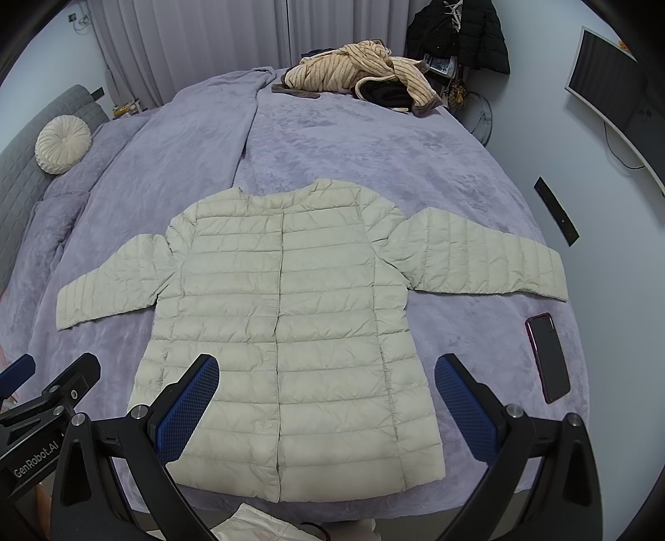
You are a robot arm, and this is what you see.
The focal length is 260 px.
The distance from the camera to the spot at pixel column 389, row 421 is 278 millimeters.
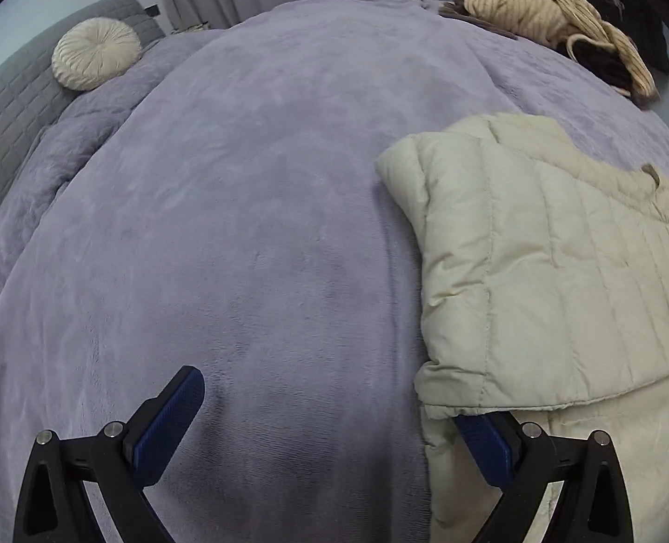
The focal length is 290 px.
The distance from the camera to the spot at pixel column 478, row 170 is 133 millimeters.
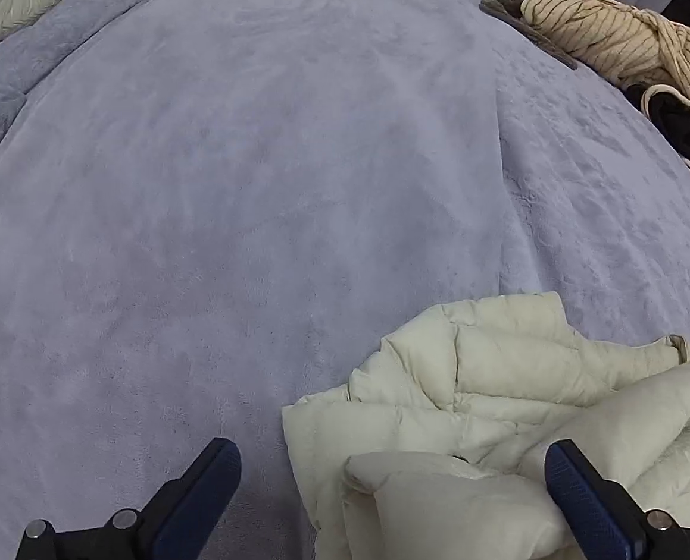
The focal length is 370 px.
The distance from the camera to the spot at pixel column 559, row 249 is 293 millimeters.
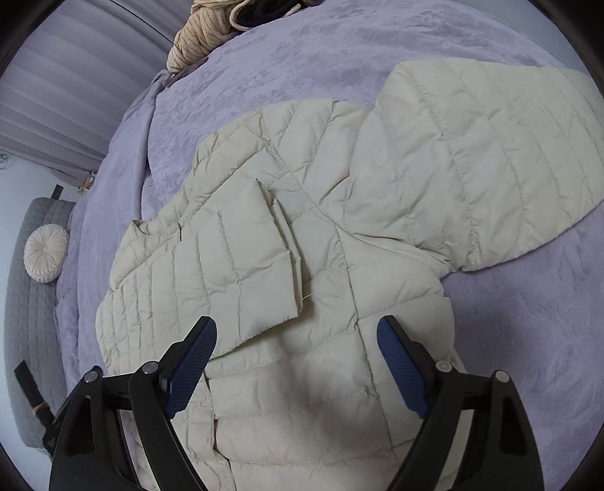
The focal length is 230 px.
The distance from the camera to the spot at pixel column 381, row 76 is 178 millimeters.
